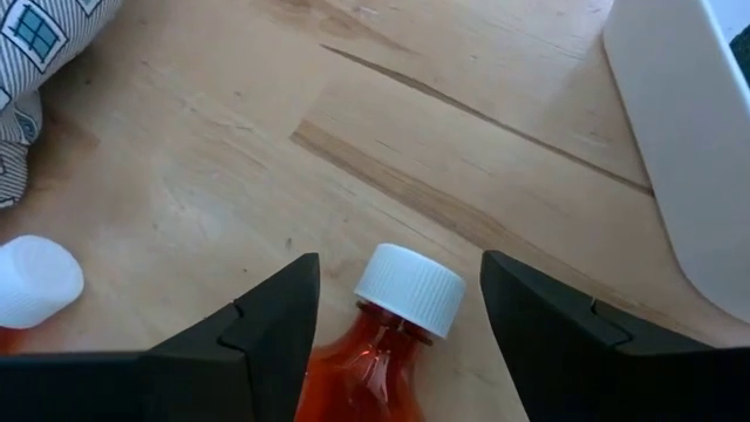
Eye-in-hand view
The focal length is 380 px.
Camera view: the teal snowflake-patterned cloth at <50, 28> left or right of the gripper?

left

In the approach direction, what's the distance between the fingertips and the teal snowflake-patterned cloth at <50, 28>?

2.5 inches

